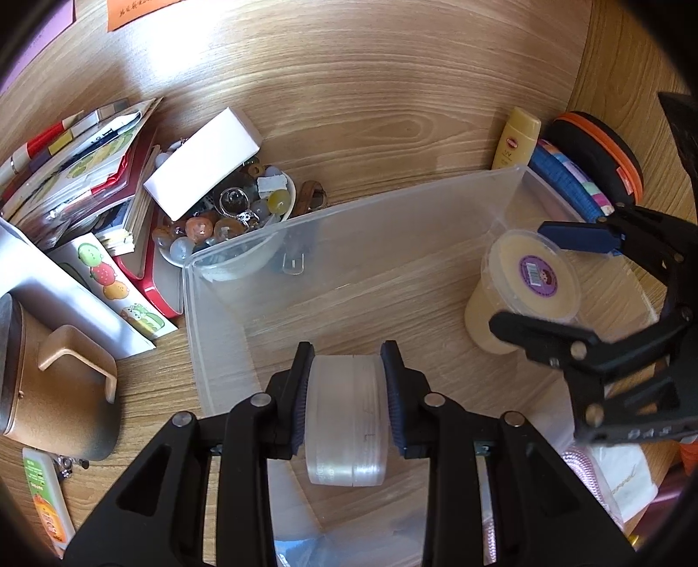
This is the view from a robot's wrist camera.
Looking through the camera, the spot at [399, 263] is about 20.2 centimetres away.
The Euclidean distance from the spot at [353, 500] to the spot at [342, 449] measures 7.6 centimetres.
The camera sees the spot at [342, 449] at a depth of 8.0 centimetres.
The distance between the lens and the spot at [353, 500] is 11.6 centimetres.
Looking through the camera, the spot at [325, 453] is about 8.0 centimetres away.
Relative to the camera, the spot at [382, 495] sits at a depth of 11.8 centimetres.
The distance from the camera to the spot at [390, 477] exceeds that to the spot at [439, 498] by 8.2 centimetres.
